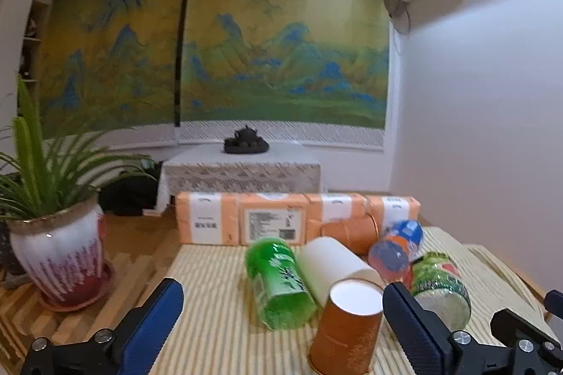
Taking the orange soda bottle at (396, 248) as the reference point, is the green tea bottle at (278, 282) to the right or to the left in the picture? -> Left.
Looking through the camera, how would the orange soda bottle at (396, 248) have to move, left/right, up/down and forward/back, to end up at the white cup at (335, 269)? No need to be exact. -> Left: 105 mm; down: 9 mm; back: 69 mm.
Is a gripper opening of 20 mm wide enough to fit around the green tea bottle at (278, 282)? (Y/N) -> N.
